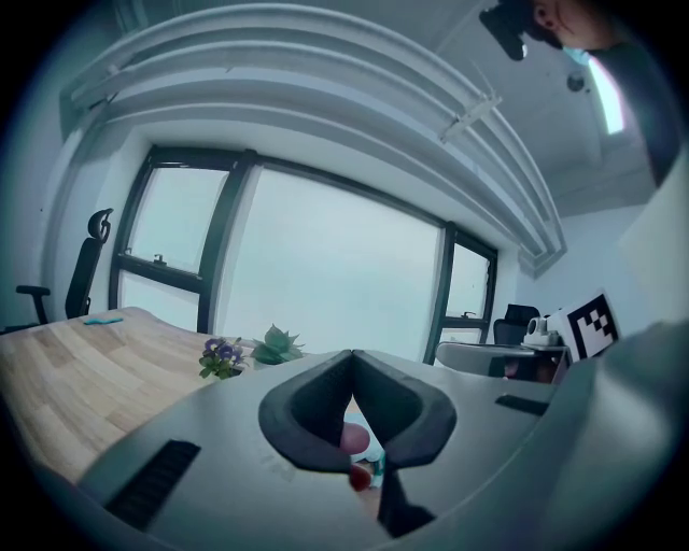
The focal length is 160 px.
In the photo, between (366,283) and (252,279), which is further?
(366,283)

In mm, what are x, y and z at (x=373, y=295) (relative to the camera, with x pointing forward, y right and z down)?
(1180, 187, 161)

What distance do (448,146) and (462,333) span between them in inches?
65.35

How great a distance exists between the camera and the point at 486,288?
1.572 m

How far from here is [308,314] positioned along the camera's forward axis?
1.046 m

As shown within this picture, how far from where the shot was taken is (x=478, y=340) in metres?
1.547

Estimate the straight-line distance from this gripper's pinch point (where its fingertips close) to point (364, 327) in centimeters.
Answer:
110.8

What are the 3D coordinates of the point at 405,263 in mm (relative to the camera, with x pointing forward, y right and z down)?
(1266, 465, -85)

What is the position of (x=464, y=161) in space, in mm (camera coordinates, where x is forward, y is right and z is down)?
(850, 810, -777)

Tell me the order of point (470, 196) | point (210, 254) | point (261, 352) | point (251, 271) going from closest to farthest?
point (261, 352), point (210, 254), point (251, 271), point (470, 196)

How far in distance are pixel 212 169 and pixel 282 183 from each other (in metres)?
0.514

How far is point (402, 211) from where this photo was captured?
1.250m

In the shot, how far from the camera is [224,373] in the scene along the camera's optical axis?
0.271m

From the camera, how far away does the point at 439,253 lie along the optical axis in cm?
135.8

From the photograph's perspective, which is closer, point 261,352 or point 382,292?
point 261,352

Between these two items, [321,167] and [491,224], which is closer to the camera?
[321,167]

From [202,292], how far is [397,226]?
1.431 metres

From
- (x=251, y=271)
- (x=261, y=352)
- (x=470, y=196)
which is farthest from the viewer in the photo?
(x=470, y=196)

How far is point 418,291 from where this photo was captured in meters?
1.301

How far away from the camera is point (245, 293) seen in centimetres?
94.0

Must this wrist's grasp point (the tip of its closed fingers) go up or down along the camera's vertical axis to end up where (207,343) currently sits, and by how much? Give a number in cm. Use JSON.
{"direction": "down", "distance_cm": 11.2}

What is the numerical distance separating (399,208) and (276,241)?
968 mm

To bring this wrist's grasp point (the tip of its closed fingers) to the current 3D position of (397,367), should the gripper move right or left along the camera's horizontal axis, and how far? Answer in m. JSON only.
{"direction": "right", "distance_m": 0.019}

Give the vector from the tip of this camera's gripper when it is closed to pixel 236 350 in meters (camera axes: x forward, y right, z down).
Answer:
(0.204, -0.267, 0.125)

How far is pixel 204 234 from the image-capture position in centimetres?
82.9

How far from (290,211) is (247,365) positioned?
0.950 meters

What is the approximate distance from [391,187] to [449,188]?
0.432 metres
